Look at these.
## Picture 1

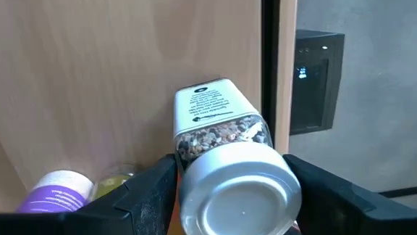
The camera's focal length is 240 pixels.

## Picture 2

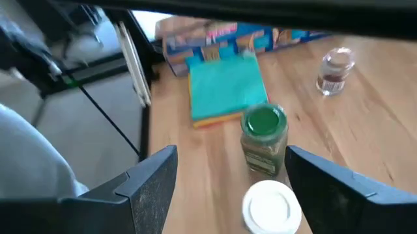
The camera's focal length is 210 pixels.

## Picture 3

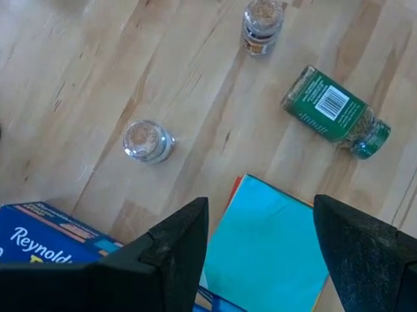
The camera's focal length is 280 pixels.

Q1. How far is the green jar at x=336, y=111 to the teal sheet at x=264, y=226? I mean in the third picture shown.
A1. around 13.8cm

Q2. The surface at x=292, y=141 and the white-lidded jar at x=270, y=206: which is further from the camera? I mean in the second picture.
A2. the surface at x=292, y=141

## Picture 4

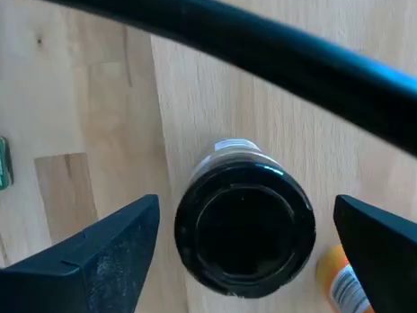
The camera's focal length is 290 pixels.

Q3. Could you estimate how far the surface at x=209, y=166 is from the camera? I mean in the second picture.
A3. around 31.1cm

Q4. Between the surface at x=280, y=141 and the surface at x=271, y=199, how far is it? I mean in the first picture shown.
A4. around 16.1cm

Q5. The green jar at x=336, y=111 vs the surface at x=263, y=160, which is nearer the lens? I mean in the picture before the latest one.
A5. the green jar at x=336, y=111

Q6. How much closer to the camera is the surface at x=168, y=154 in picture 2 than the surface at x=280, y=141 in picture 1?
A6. 14.3cm

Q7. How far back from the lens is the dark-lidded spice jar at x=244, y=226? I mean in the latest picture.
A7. around 8.8cm

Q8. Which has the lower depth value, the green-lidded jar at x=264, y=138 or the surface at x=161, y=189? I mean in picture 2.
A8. the surface at x=161, y=189

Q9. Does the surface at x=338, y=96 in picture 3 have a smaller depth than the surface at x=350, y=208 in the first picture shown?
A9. no

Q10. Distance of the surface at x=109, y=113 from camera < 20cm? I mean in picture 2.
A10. no

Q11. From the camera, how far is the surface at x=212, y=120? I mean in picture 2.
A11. around 34.3cm

